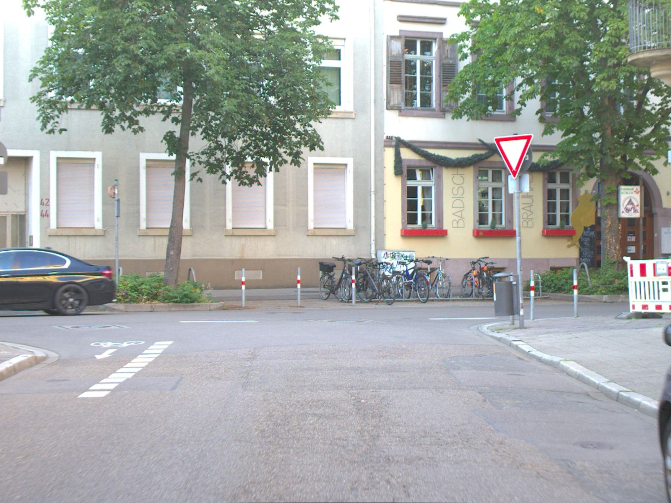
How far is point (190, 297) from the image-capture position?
33.6 m

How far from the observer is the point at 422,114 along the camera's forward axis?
142ft

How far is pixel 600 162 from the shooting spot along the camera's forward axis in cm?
3830

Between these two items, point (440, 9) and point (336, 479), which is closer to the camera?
point (336, 479)

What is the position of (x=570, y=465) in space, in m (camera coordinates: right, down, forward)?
(1.61, 1.46, 9.86)

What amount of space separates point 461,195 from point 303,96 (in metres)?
10.8

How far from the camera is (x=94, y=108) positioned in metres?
39.3

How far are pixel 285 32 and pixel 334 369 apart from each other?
20.5m

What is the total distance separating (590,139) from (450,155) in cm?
557

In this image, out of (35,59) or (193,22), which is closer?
(193,22)

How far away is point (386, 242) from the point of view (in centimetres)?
4267

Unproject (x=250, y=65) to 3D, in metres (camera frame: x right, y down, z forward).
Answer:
(-1.94, -4.25, 32.96)

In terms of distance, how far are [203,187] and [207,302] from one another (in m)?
7.44

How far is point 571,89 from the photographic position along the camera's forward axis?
40.7m

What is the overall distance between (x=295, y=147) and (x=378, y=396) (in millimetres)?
23160

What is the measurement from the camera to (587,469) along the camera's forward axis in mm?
9763

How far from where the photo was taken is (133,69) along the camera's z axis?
103 feet

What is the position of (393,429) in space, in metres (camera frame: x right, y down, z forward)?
(0.47, 1.43, 11.62)

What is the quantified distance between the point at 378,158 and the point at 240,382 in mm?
27554

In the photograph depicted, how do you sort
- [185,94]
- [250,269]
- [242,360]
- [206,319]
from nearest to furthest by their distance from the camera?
1. [242,360]
2. [206,319]
3. [185,94]
4. [250,269]

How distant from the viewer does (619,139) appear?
38575 millimetres

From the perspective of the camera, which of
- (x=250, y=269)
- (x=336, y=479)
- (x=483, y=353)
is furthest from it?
(x=250, y=269)

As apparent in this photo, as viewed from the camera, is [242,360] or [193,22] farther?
[193,22]
